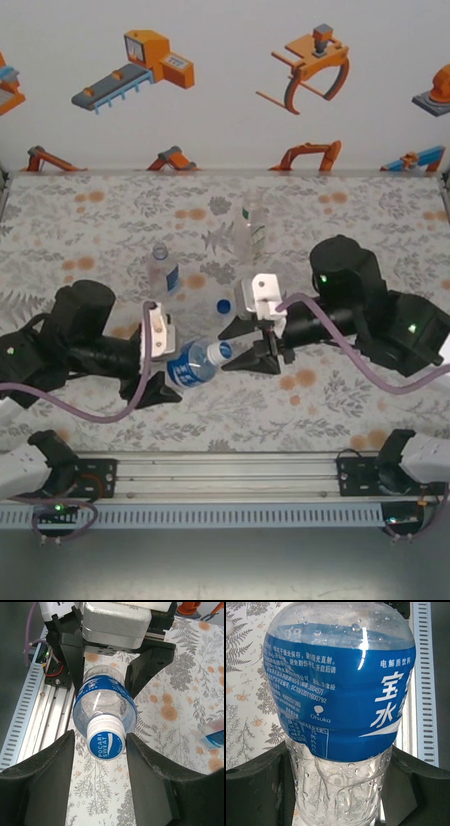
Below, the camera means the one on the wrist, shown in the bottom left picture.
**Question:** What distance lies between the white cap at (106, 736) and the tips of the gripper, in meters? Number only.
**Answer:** 0.010

